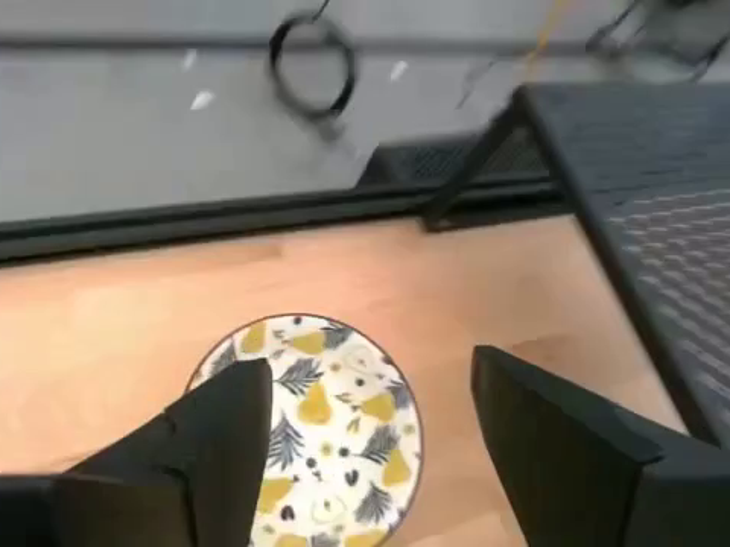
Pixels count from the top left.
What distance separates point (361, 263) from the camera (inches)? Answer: 14.1
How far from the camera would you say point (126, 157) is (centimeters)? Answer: 108.5
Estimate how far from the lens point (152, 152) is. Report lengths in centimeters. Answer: 111.4
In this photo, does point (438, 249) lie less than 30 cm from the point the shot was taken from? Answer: no
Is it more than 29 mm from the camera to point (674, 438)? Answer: yes
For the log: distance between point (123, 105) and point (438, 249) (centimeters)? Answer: 106.4
